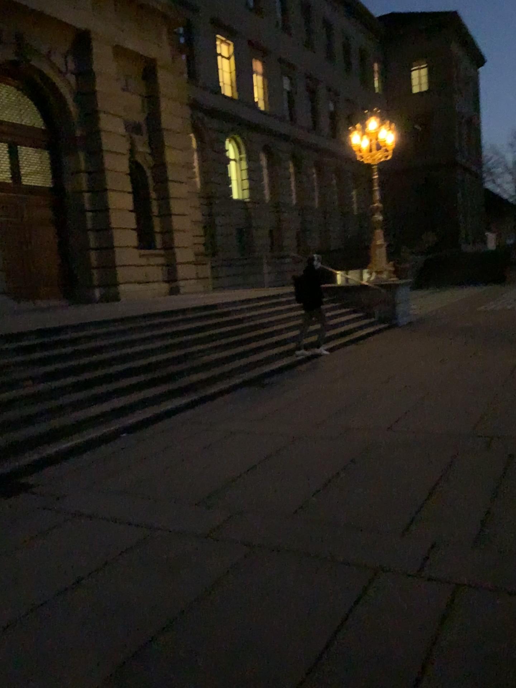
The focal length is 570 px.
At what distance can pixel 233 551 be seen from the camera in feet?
10.8

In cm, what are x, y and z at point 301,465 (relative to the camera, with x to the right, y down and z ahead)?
(36, 105, 468)

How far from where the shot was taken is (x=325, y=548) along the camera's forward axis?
10.6 ft

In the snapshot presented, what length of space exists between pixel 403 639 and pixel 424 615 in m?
0.20

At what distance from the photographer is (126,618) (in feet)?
8.95

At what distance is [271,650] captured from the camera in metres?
2.40

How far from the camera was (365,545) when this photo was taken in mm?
3232

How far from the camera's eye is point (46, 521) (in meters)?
3.99

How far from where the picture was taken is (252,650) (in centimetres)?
241

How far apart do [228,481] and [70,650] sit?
80.0 inches

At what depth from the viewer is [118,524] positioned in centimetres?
383

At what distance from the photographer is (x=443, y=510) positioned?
3598 millimetres

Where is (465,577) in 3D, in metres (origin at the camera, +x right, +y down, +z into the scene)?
(1.02, 1.19, 2.82)

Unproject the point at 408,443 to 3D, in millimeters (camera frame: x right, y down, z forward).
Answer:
(1310, 924, 4949)
